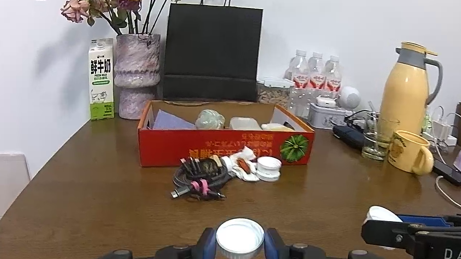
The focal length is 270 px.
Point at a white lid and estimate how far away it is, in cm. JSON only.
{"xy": [268, 81], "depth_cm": 73.2}
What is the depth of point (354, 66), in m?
0.853
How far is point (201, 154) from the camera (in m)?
0.478
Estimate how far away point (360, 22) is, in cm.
78.3
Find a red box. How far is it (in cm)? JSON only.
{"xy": [161, 146], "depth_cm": 45.3}
